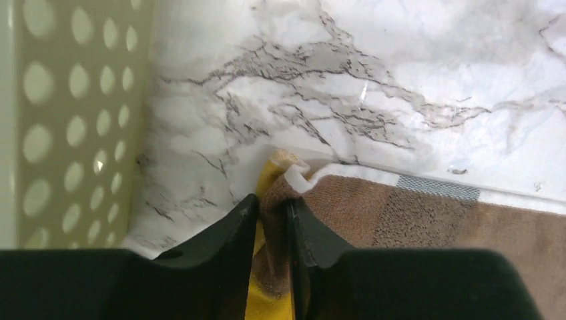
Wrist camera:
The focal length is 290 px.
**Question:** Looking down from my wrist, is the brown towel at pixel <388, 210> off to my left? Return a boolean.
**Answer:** false

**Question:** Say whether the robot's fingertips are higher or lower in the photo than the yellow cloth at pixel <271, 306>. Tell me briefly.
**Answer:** In the photo, the robot's fingertips appear higher than the yellow cloth at pixel <271, 306>.

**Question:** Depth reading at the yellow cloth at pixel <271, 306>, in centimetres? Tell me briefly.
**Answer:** Close to 16.7 centimetres.

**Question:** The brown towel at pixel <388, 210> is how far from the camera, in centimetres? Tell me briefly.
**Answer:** About 15.4 centimetres.

